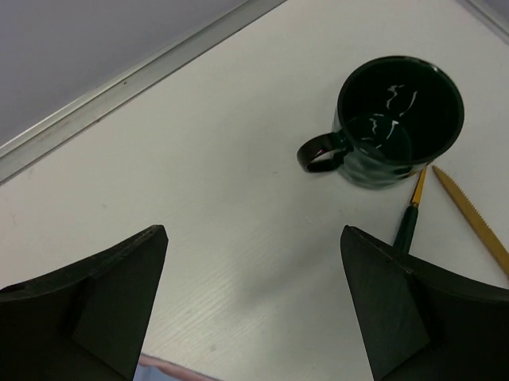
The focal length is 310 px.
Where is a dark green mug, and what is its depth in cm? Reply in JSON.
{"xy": [398, 120], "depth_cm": 28.5}
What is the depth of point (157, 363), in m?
0.273
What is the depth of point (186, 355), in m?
0.273
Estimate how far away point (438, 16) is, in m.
0.338
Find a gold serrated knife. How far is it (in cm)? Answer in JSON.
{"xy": [473, 218], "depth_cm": 27.6}
